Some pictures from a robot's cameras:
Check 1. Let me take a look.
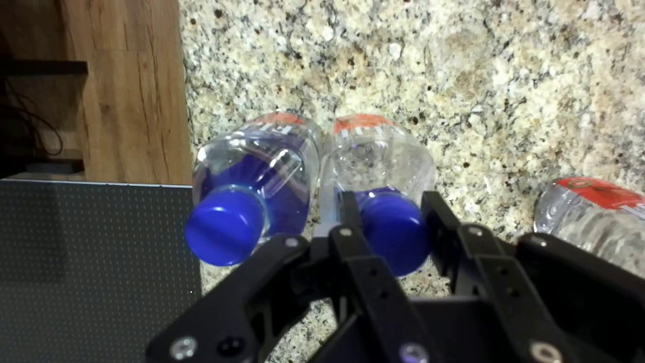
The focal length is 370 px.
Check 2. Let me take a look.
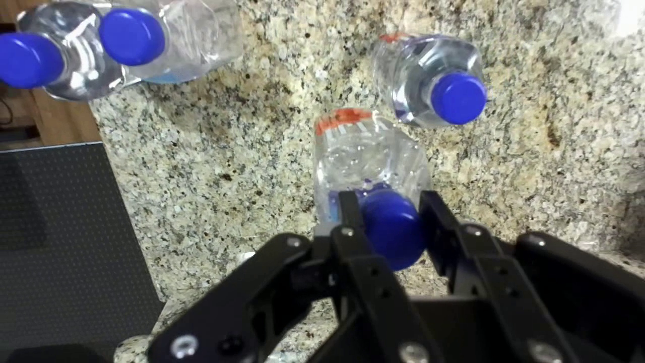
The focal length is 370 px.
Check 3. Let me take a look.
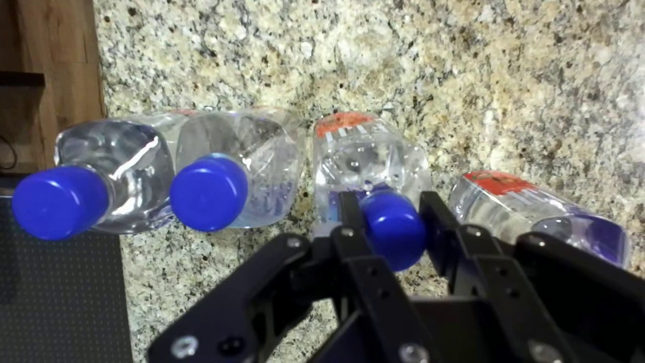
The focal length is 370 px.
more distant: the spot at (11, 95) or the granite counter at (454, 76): spot at (11, 95)
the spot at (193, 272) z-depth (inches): 14.0
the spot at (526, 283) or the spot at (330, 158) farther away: spot at (330, 158)
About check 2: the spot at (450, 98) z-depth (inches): 8.7
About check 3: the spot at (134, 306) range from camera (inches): 14.4
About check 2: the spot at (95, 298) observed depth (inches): 62.4
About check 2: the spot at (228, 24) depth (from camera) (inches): 11.9
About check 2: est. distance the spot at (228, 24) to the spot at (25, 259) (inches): 67.2
